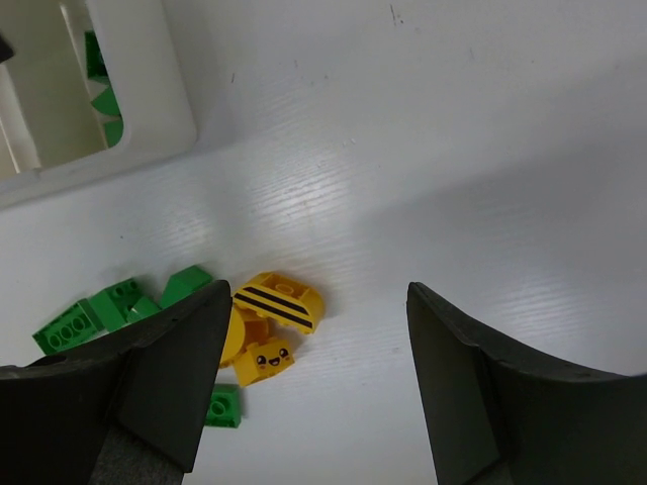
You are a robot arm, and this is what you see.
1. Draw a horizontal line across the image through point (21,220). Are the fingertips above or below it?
below
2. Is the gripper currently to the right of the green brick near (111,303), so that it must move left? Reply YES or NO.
YES
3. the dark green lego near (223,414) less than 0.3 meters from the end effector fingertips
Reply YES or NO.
YES
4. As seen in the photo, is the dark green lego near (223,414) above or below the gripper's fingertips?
below
